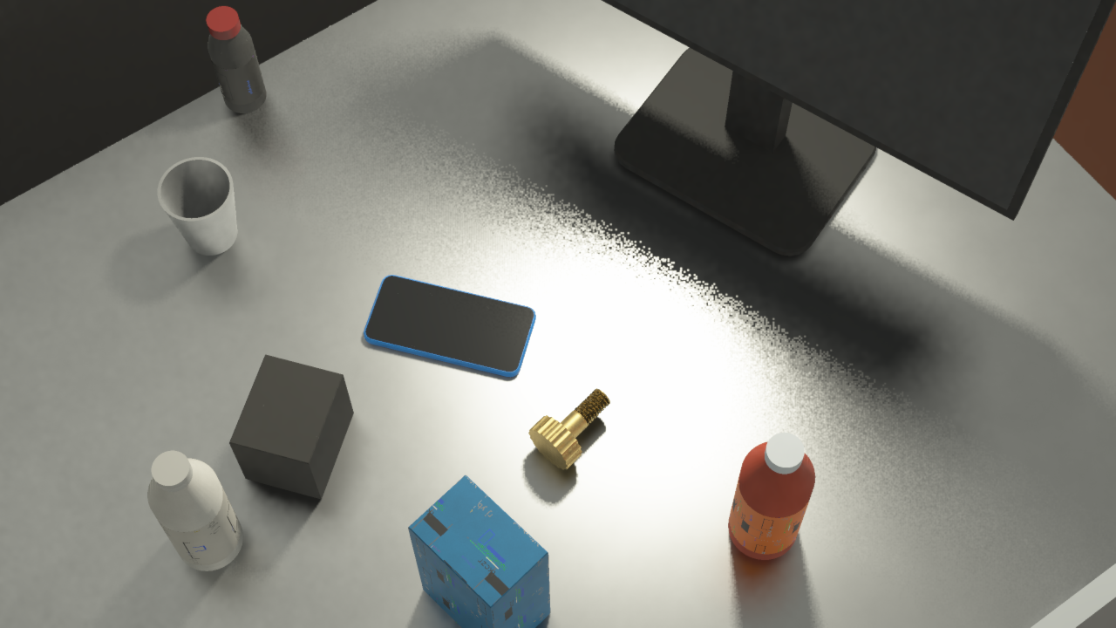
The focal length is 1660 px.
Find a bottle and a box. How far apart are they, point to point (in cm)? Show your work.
Bottle: at (194, 511), depth ≈ 133.0 cm
Box: at (292, 426), depth ≈ 140.7 cm
Gap in the image plane ≈ 9.1 cm
Depth gap = 140.7 - 133.0 = 7.7 cm
Distance = √(gap in the image plane² + depth gap²) = √(9.1² + 7.7²) = 11.9 cm
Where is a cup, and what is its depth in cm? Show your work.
Location: (200, 198)
Edges: (177, 163), (233, 242)
Apparent size = √((233 - 177)² + (242 - 163)²) = 97 px
True size ≈ 9.0 cm
Depth = focal length · true size / apparent size = 1660 · 9.0 / 97 = 154.0 cm
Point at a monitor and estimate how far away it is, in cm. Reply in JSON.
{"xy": [864, 78], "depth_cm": 142.5}
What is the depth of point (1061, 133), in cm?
255.8
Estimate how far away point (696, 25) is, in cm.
151.2
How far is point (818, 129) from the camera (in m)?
1.63
